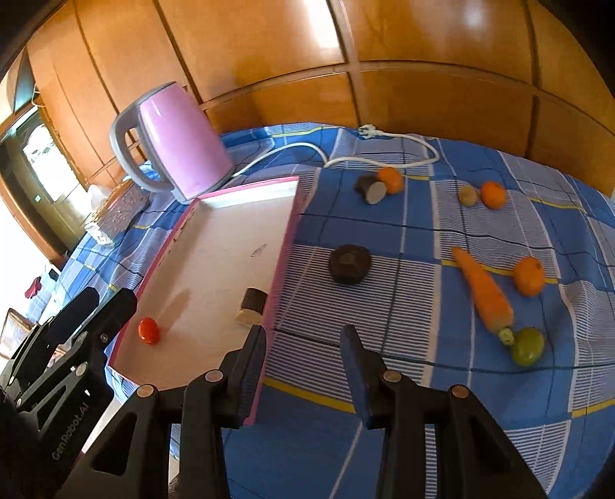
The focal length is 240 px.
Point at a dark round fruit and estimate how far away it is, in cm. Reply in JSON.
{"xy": [350, 264], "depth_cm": 21.1}
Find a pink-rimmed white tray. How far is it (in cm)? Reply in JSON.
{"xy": [286, 238], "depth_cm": 24.3}
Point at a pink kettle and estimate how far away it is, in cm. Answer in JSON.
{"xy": [173, 142], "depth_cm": 32.1}
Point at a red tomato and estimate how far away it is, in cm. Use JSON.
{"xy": [148, 330], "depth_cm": 21.5}
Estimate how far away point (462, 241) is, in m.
0.22
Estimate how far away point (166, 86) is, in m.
0.26
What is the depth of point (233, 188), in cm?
33.6
